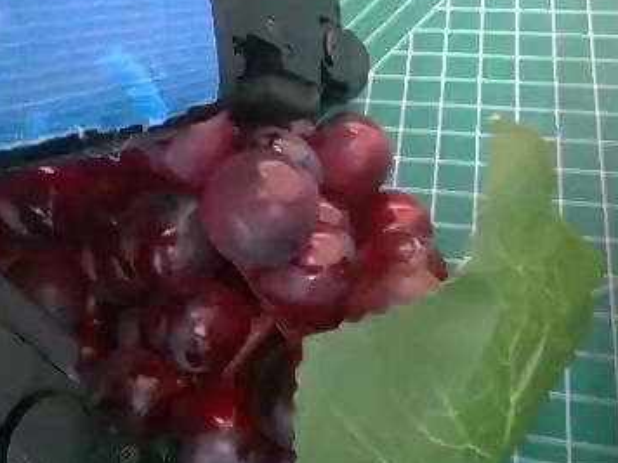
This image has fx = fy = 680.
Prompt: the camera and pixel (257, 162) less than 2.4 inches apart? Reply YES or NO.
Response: NO

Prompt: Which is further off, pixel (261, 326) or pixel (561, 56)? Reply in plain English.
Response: In terms of distance to the camera, between pixel (261, 326) and pixel (561, 56) the larger belongs to pixel (561, 56).

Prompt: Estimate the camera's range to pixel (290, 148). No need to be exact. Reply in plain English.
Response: In camera coordinates, pixel (290, 148) has a depth of 5 inches.

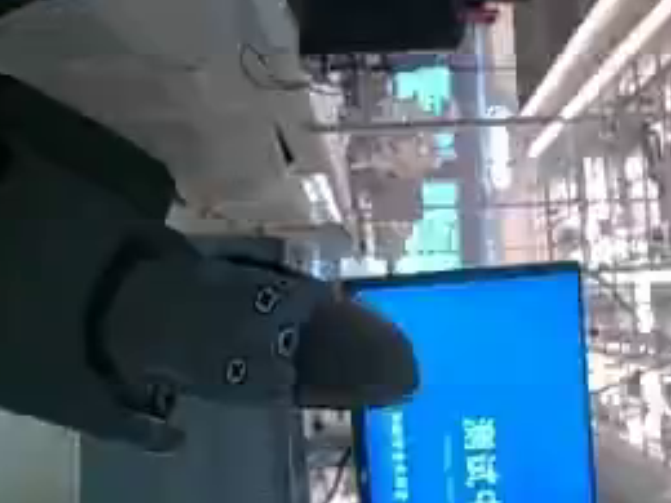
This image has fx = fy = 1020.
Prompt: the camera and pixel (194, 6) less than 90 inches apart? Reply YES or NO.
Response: YES

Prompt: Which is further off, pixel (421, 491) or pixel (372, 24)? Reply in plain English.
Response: In terms of distance to the camera, between pixel (421, 491) and pixel (372, 24) the larger belongs to pixel (372, 24).

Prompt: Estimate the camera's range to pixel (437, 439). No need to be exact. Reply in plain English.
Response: In camera coordinates, pixel (437, 439) has a depth of 55 inches.

